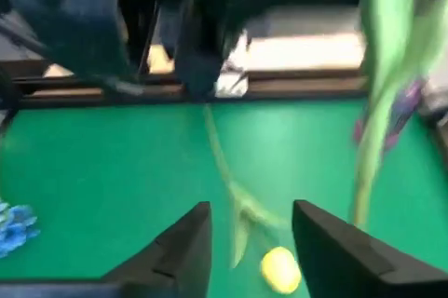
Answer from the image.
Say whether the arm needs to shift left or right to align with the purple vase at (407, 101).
right

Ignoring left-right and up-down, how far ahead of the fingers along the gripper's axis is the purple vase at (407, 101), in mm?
298

